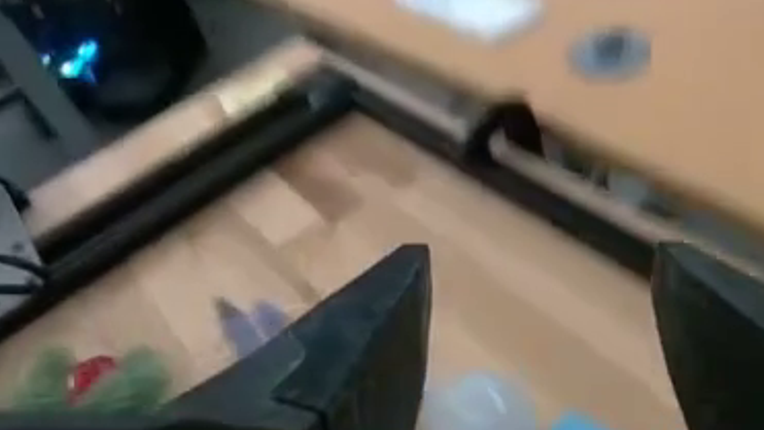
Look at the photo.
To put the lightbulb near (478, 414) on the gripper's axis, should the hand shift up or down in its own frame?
Down
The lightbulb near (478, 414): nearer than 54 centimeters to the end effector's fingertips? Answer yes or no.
Yes
